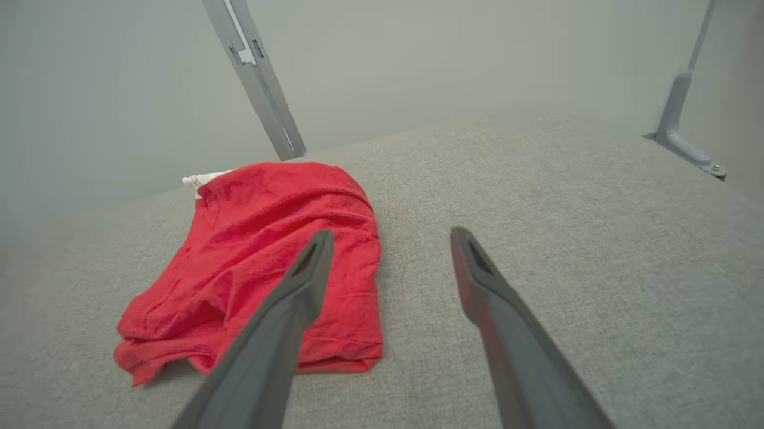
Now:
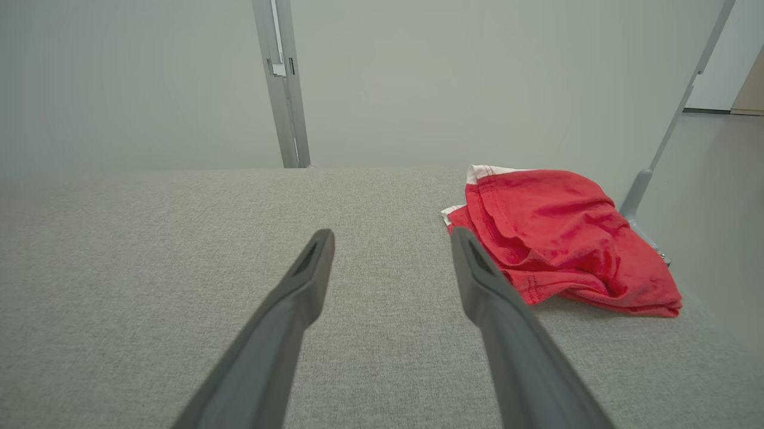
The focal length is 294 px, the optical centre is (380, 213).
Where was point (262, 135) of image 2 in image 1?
[249, 131]
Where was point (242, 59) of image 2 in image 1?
[204, 55]
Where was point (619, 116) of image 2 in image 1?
[642, 14]
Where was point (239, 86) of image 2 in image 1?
[210, 85]
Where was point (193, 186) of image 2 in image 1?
[175, 207]
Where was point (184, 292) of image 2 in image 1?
hidden
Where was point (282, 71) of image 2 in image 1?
[249, 58]
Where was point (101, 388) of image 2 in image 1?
out of view
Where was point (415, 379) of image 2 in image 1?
[434, 411]
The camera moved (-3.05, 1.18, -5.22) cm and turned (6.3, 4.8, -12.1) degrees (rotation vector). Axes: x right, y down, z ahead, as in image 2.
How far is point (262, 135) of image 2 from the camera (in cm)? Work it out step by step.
In image 1: (249, 131)
Lens distortion: small
Without the rotation = (249, 131) rotated by (-6.3, -4.8, 12.1) degrees = (240, 134)
Shift in x = 240 - 262 = -22 px
Pixels from centre = 240 - 380 = -140 px
Depth = (focal length · move right - pixels from centre · move ahead) / shift = (294 · (-3.05) - (-140) · (-5.22)) / (-22) = (-896.7 - 730.8) / (-22) = -1627.5 / (-22) = 74.0 cm
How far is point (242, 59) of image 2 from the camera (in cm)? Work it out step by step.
In image 1: (204, 55)
Lens distortion: small
Without the rotation = (204, 55) rotated by (-6.3, -4.8, 12.1) degrees = (215, 53)
Shift in x = 215 - 242 = -27 px
Pixels from centre = 215 - 380 = -165 px
Depth = (focal length · move right - pixels from centre · move ahead) / shift = (294 · (-3.05) - (-165) · (-5.22)) / (-27) = (-896.7 - 861.3) / (-27) = -1758 / (-27) = 65.1 cm
